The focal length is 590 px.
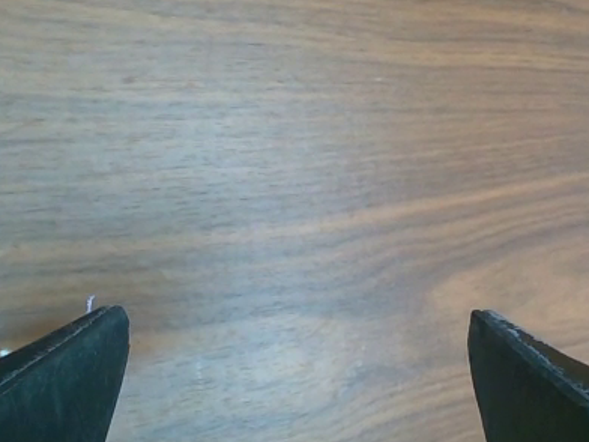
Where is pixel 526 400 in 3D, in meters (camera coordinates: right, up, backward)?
(0.043, -0.033, -0.105)

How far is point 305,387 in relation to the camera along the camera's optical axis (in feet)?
0.819

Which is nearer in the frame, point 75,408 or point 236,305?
point 75,408

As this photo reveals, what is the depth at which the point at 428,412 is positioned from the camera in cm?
27.6

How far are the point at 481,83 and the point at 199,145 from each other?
15.0 cm

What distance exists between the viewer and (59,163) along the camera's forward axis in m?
0.212

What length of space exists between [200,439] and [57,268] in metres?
0.086

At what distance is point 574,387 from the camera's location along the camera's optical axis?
0.299 ft

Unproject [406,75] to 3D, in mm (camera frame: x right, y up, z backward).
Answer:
(53, 68, -273)

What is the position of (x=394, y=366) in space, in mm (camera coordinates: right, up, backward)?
(46, -67, -268)

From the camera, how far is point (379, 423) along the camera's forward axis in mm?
265

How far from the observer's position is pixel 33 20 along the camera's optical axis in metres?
0.209

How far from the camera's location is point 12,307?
20.5 cm

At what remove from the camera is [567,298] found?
0.315 metres

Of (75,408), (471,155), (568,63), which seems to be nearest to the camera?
(75,408)

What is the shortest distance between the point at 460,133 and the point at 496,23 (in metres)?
0.064

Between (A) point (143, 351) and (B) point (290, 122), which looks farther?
(B) point (290, 122)

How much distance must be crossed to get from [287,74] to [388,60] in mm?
52

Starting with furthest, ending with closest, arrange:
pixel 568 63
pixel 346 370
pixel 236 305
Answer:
pixel 568 63 > pixel 346 370 > pixel 236 305

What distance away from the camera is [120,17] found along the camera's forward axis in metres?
0.221

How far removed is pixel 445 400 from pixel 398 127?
13.4 centimetres

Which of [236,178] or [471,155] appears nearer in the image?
[236,178]

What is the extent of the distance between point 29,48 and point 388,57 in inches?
5.88
